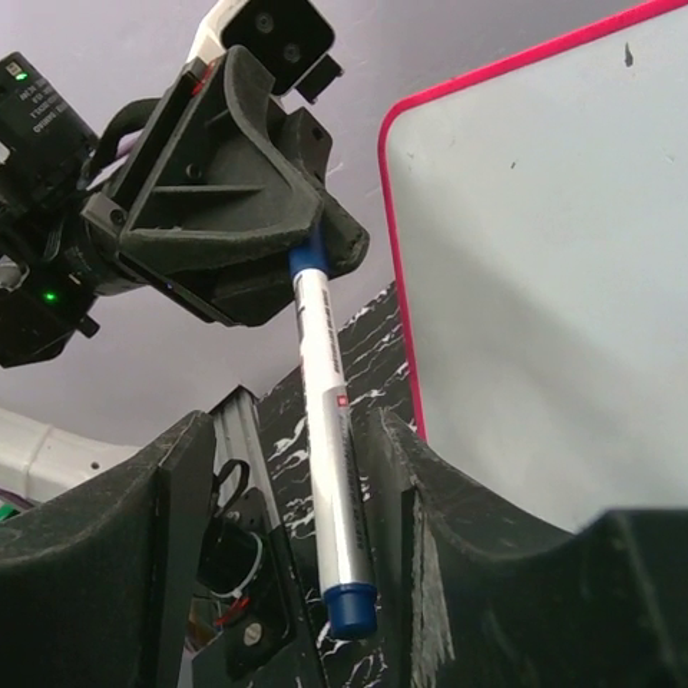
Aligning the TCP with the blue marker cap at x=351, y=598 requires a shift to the right.
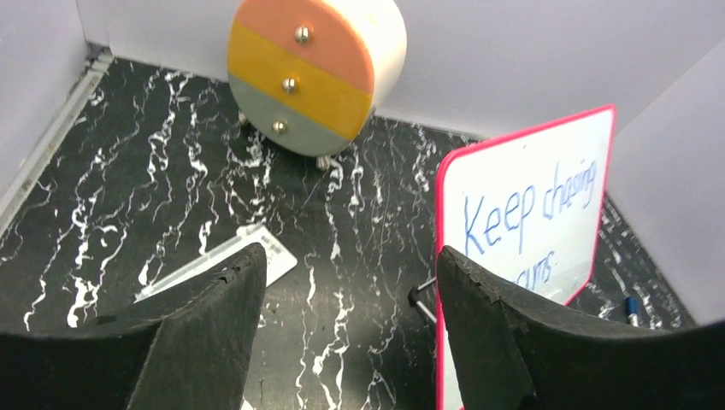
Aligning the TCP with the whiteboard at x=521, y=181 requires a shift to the right.
